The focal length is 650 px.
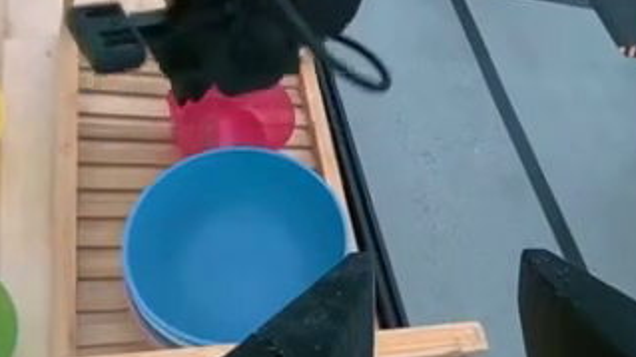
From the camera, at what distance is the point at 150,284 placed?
1.471ft

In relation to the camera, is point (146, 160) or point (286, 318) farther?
point (146, 160)

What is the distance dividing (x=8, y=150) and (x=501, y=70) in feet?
6.56

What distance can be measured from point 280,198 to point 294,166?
3.1cm

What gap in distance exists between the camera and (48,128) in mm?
589

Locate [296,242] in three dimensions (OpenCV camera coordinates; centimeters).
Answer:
(-1.5, 4.9, 49.9)

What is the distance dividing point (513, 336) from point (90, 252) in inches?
54.43

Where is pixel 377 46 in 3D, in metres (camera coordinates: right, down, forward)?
(0.206, -0.442, 2.151)

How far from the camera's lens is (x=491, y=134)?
2.09 meters

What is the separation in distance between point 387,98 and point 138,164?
150.4 cm

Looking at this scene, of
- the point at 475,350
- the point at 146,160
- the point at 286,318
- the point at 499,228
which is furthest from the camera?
the point at 499,228

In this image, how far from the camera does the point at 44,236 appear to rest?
21.08 inches

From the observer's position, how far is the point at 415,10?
2.33 meters

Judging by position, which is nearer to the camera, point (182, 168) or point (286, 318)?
point (286, 318)

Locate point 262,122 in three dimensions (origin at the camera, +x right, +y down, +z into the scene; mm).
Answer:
(-54, -56, 656)

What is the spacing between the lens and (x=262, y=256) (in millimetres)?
502

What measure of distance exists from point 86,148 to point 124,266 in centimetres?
20.0

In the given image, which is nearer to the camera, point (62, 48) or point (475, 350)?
point (475, 350)

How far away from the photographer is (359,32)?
2157mm

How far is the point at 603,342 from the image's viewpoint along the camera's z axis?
0.232ft

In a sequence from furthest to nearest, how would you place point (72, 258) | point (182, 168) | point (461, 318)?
1. point (461, 318)
2. point (72, 258)
3. point (182, 168)

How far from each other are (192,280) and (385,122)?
1.53 m

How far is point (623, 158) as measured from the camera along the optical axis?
2251mm
